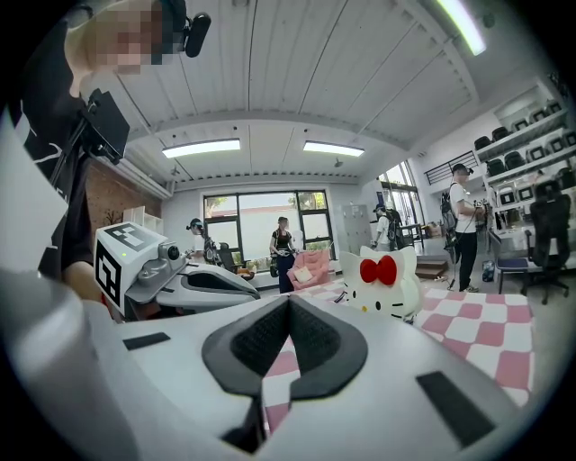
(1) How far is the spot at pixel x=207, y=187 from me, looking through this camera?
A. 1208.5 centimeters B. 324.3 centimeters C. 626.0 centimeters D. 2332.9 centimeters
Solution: B
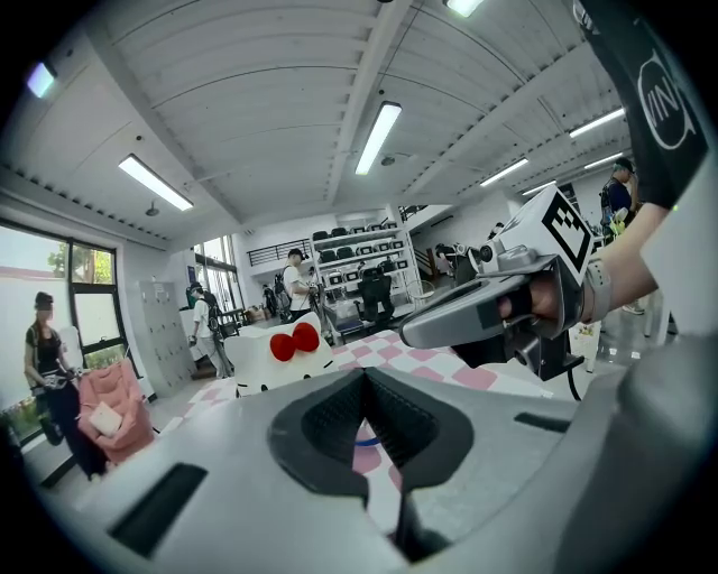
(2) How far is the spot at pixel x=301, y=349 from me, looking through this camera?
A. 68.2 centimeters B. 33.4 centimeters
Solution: B
